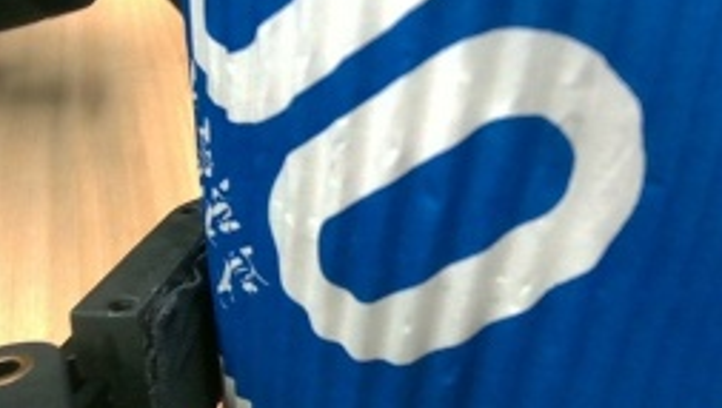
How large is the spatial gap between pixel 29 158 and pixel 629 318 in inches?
13.70

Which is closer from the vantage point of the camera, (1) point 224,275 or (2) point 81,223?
(1) point 224,275

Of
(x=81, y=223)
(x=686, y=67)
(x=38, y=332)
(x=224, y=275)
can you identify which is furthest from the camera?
(x=81, y=223)

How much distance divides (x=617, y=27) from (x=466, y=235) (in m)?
0.020

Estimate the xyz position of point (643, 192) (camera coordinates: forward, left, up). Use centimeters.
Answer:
(4.9, -2.3, 0.1)

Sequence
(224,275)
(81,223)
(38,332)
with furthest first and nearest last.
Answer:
(81,223)
(38,332)
(224,275)

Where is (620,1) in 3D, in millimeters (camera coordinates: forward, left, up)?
(44, -19, 15)

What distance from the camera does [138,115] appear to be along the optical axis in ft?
1.186

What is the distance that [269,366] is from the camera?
6.5 centimetres

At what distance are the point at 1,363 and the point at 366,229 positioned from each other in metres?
0.041

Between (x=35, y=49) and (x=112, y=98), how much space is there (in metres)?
0.080

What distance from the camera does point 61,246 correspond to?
29.7cm

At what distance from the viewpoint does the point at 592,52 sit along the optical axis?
0.045 meters

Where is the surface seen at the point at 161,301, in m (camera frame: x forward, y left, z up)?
(0.070, 0.022, -0.011)

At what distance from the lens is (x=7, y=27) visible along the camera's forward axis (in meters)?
0.333

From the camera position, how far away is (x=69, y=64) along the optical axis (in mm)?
398

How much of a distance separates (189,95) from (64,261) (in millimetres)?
126

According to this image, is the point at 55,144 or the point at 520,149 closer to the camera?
the point at 520,149

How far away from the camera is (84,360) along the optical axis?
0.067 metres

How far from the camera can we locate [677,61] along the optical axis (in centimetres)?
4.6

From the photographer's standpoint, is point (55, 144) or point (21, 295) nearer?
point (21, 295)

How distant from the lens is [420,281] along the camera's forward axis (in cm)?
5.4

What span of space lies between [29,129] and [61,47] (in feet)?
0.275
